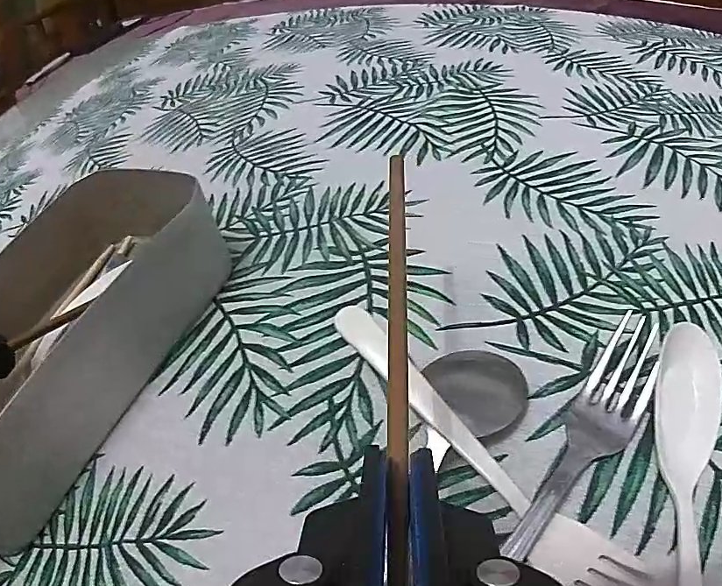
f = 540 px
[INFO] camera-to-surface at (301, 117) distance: 42.5 centimetres
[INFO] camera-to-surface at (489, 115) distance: 37.1 centimetres
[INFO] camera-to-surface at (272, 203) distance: 33.7 centimetres
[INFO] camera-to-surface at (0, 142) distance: 65.9 centimetres
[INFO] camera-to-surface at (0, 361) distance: 21.8 centimetres
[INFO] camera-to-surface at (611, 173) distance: 29.4 centimetres
